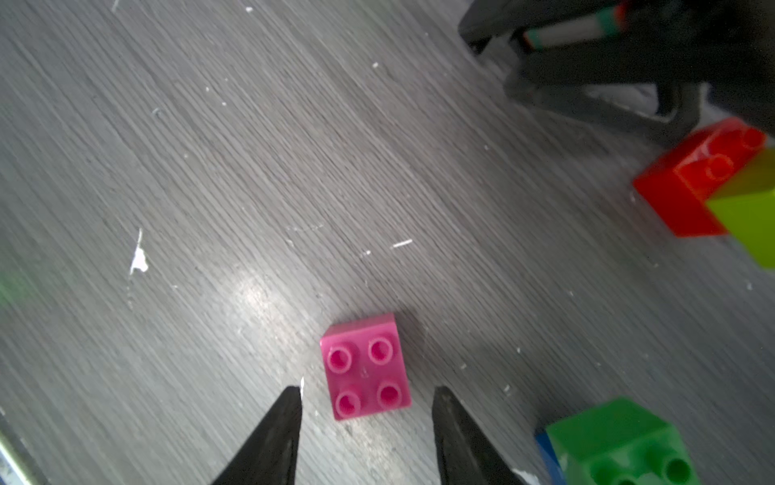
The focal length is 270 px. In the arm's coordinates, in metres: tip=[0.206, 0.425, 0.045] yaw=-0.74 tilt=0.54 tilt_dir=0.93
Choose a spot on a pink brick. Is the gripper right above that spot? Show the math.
Pink brick: at (364, 365)
Spot straight below the gripper: (378, 389)
Gap right in the image: about -0.005 m
Gap up in the image: about 0.009 m
Image right, in the arm's axes = (cos(yaw), sin(yaw)) = (cos(-0.74), sin(-0.74)) = (0.738, -0.674)
Image up, in the arm's axes = (-sin(yaw), cos(yaw)) = (0.674, 0.738)
Move = gap right * image right + gap up * image up = -0.005 * (0.738, -0.674) + 0.009 * (0.674, 0.738) = (0.002, 0.010) m
Goal = tip + move = (0.206, 0.425) + (0.002, 0.010) = (0.208, 0.435) m
Length of the move = sqrt(0.002^2 + 0.010^2) = 0.010 m
Lined up (within 0.02 m)? 0.010 < 0.02, so yes
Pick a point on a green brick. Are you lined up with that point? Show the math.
Green brick: at (616, 441)
Spot straight below the gripper: (378, 389)
Gap right in the image: about 0.076 m
Gap up in the image: about -0.008 m
Image right, in the arm's axes = (cos(yaw), sin(yaw)) = (cos(-0.74), sin(-0.74)) = (0.738, -0.674)
Image up, in the arm's axes = (-sin(yaw), cos(yaw)) = (0.674, 0.738)
Move = gap right * image right + gap up * image up = 0.076 * (0.738, -0.674) + (-0.008) * (0.674, 0.738) = (0.051, -0.057) m
Goal = tip + move = (0.206, 0.425) + (0.051, -0.057) = (0.257, 0.368) m
Length of the move = sqrt(0.051^2 + (-0.057)^2) = 0.076 m
Lined up (within 0.02 m)? 0.076 >= 0.02, so no
